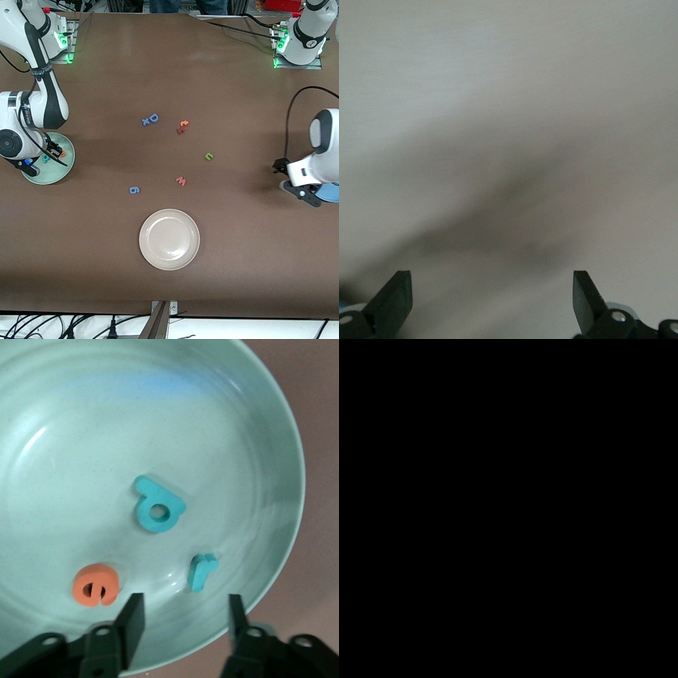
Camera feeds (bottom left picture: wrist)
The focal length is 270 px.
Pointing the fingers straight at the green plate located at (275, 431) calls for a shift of 0.048 m to the right and 0.103 m up.
